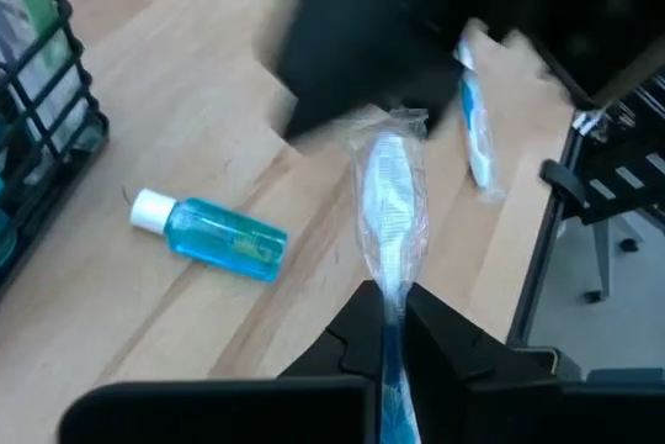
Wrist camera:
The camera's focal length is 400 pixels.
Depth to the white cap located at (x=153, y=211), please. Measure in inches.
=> 9 in
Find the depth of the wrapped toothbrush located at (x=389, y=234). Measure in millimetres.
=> 107 mm
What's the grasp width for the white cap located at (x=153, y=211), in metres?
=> 0.02 m
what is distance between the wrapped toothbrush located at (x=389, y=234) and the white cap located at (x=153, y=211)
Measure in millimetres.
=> 171 mm
